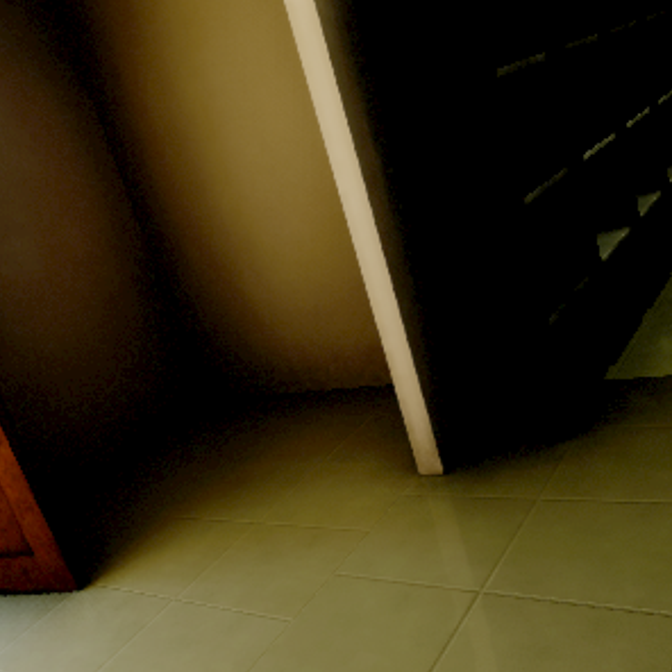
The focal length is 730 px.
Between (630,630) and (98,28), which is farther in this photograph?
(98,28)

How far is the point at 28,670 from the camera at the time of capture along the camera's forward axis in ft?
7.17

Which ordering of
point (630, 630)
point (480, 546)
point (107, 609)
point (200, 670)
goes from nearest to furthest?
point (630, 630)
point (200, 670)
point (480, 546)
point (107, 609)

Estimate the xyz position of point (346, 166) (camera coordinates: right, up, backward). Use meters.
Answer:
(0.01, 0.54, -2.51)

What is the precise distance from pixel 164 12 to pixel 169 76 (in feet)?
0.95

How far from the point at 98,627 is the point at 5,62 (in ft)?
9.77

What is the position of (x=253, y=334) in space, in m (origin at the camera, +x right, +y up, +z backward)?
(-0.51, -0.01, -4.27)

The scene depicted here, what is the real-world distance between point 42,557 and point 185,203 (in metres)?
2.24

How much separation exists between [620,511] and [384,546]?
2.31ft

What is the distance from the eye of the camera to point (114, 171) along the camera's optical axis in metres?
4.30

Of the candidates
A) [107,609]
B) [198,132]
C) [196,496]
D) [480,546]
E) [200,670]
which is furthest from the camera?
[198,132]

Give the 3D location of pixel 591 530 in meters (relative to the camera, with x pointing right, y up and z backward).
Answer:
(0.72, -0.58, -2.18)

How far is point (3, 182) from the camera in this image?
145 inches

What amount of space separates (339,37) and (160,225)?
2.16 meters

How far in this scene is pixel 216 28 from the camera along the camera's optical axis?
3.68 meters

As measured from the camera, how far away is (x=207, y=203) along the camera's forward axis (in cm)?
409

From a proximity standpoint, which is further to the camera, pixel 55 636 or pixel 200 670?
pixel 55 636

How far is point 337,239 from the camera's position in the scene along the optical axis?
3.77 m

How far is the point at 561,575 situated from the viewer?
2009 mm

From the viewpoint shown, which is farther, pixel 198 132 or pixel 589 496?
pixel 198 132

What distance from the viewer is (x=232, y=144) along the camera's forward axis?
12.7 feet

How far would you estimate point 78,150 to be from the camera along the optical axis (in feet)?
13.5

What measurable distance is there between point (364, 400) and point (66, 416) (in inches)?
63.4
